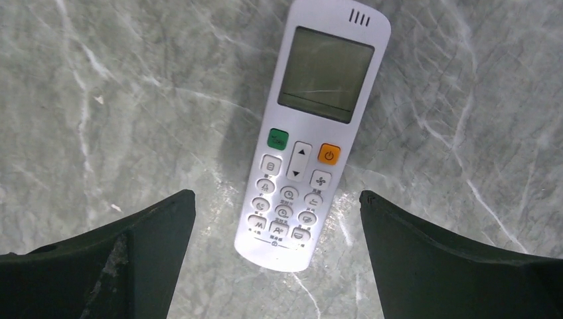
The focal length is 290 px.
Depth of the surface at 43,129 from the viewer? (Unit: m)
0.180
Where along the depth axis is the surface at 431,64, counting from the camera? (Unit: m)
0.146
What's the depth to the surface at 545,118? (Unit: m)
0.149
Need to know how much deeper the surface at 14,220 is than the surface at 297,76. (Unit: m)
0.070
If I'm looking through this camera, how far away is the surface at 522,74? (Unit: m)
0.143
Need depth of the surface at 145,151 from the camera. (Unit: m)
0.177
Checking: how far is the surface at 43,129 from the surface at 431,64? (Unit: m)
0.232
